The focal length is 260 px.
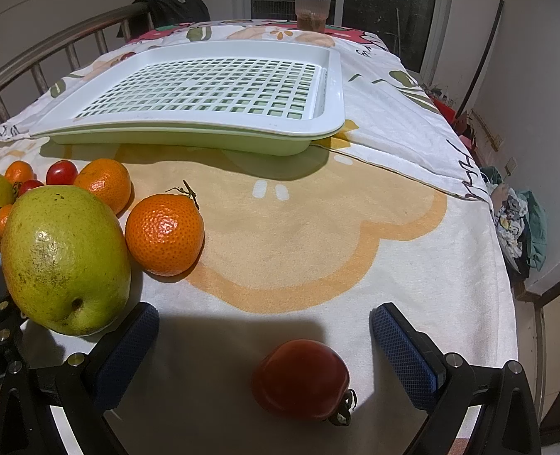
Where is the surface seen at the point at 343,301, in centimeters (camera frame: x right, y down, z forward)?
(3.0, 3.5, 11.4)

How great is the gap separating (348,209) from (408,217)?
42 millimetres

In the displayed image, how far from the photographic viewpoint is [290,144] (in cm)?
15.3

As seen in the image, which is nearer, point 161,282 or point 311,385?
point 311,385

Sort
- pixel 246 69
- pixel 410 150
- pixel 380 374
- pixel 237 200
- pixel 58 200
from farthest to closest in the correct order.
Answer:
1. pixel 246 69
2. pixel 410 150
3. pixel 237 200
4. pixel 380 374
5. pixel 58 200

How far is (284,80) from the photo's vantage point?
0.778ft

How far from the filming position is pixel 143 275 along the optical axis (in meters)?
0.115

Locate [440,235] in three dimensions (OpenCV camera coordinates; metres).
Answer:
(0.103, 0.005, 0.141)

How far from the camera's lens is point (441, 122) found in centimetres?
23.3

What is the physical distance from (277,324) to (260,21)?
2.924 feet

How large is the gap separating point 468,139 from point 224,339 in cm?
162.6

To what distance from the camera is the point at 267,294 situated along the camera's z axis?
0.375 ft

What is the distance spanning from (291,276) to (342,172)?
0.086 meters

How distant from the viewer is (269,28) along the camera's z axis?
1.358 feet

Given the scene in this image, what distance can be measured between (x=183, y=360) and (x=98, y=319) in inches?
1.58

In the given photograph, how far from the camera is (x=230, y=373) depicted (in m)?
0.091

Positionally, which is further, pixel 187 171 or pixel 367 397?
pixel 187 171

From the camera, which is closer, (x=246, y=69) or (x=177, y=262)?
(x=177, y=262)

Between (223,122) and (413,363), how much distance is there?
14.2cm

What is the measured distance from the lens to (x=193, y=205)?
0.115m

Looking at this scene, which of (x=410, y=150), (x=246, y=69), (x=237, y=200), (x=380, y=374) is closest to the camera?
(x=380, y=374)

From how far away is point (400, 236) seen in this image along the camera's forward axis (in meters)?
0.139

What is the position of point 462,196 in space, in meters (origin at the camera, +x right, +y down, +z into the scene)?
(0.145, -0.025, 0.163)
